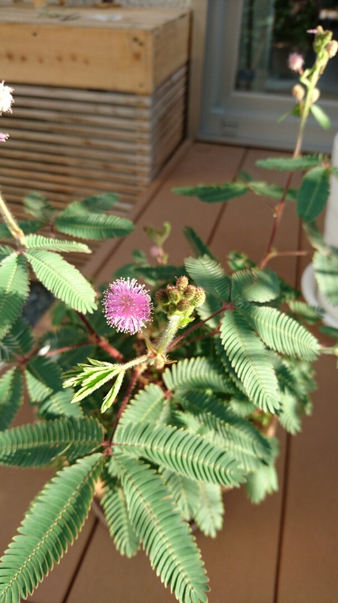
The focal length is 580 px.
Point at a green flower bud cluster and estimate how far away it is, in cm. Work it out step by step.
Location: (180, 298)
Endpoints: (155, 300), (205, 295)
Span in the image = sqrt((205 - 155)**2 + (300 - 295)**2) = 50 px
Real span ~ 1.5 cm
Depth = focal length * real span / span in the image = 580 * 1.5 / 50 = 17.4 cm
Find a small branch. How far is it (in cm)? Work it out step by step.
Location: (198, 326)
Endpoints: (167, 350), (231, 303)
Span in the image = sqrt((231 - 167)**2 + (350 - 303)**2) = 79 px
Real span ~ 3.0 cm
Depth = focal length * real span / span in the image = 580 * 3.0 / 79 = 22.0 cm
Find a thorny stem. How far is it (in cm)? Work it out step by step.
Location: (125, 402)
Endpoints: (107, 447), (140, 366)
Span in the image = sqrt((140 - 107)**2 + (447 - 366)**2) = 87 px
Real span ~ 3.5 cm
Depth = focal length * real span / span in the image = 580 * 3.5 / 87 = 23.3 cm
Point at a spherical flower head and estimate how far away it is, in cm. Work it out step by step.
Location: (128, 305)
Endpoints: (120, 279), (135, 332)
Span in the image = sqrt((135 - 120)**2 + (332 - 279)**2) = 55 px
Real span ~ 1.8 cm
Depth = focal length * real span / span in the image = 580 * 1.8 / 55 = 19.0 cm
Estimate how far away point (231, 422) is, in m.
0.242
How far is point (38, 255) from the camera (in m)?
0.222
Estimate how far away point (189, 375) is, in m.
0.246
